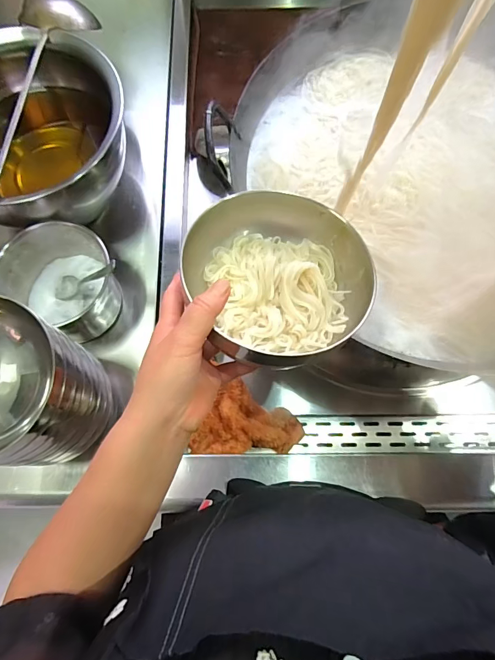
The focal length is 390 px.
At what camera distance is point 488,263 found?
48.0 cm

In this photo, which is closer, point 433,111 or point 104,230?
point 433,111

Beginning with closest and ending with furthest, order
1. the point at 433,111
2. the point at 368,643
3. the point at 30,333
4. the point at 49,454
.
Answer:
the point at 368,643 → the point at 30,333 → the point at 49,454 → the point at 433,111

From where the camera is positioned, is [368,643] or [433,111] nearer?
[368,643]

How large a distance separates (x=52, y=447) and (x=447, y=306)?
527 mm

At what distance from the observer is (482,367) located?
44.6 centimetres

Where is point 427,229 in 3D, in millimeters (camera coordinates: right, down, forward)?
(220, -122, 501)

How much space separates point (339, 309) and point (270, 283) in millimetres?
64

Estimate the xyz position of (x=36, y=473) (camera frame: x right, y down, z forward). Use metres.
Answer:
(-0.299, 0.204, 0.525)

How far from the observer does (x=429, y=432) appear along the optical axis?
0.61 metres

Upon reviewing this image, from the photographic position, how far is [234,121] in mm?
486

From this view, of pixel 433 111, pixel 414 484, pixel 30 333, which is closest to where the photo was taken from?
pixel 30 333

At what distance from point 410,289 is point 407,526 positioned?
275mm

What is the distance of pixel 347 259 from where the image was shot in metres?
0.36

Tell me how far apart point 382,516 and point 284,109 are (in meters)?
0.51

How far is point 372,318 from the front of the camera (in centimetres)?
45.6

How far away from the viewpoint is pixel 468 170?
0.53 m

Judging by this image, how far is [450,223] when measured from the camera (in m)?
0.50

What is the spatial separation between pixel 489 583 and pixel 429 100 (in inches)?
12.64

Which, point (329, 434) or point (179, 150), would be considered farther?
point (179, 150)

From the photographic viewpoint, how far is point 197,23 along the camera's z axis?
816 millimetres

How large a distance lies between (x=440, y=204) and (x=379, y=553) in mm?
429

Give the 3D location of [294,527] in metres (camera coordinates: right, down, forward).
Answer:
(0.033, 0.141, 0.272)
